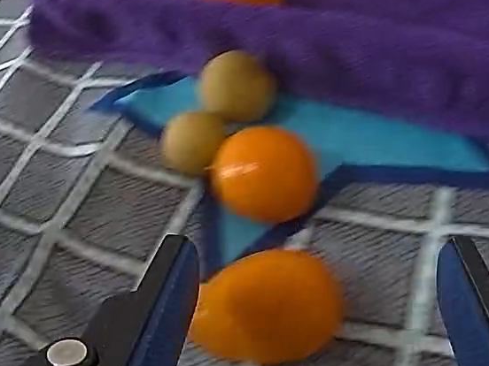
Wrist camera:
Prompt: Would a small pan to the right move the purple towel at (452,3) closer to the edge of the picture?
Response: No

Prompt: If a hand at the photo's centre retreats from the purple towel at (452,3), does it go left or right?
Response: Left

